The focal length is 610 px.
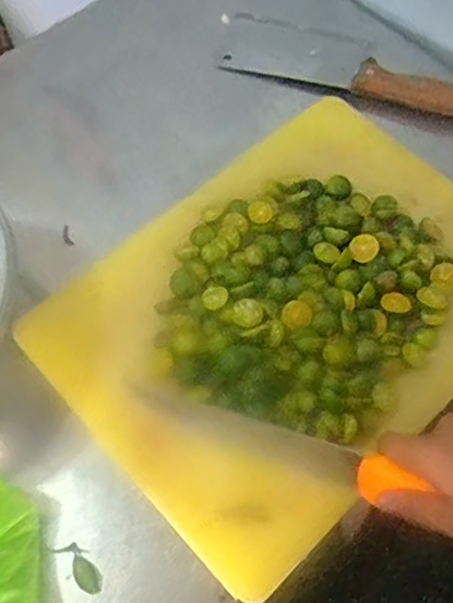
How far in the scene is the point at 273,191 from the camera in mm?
555

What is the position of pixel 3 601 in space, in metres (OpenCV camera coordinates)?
(-0.153, 0.207, 0.427)

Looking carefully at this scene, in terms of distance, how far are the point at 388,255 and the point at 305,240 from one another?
75 mm

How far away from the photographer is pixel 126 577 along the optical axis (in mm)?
459

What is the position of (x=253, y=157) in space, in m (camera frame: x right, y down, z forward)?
(0.027, -0.138, 0.593)

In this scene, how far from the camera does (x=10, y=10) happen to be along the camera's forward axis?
1.52 meters

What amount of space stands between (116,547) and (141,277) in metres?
0.22

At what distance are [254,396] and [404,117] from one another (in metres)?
0.36

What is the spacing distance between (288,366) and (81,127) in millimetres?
358

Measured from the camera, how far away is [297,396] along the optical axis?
48.0 cm

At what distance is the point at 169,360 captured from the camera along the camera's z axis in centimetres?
50.1

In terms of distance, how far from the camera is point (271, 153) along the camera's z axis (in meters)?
0.59

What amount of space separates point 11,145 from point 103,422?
331mm

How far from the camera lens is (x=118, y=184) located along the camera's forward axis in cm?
64.3

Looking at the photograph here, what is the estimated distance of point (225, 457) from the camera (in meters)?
0.47

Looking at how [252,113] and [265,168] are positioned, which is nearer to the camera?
[265,168]

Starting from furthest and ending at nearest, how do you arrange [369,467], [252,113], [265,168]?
[252,113]
[265,168]
[369,467]

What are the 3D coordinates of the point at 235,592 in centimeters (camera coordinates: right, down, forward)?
(0.6, 20.9, 43.4)

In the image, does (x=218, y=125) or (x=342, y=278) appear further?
(x=218, y=125)

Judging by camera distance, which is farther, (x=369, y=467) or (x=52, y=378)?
(x=52, y=378)

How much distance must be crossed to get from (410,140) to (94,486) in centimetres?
47.1

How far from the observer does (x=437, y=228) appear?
1.799 ft

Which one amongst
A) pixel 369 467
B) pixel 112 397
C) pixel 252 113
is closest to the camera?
pixel 369 467
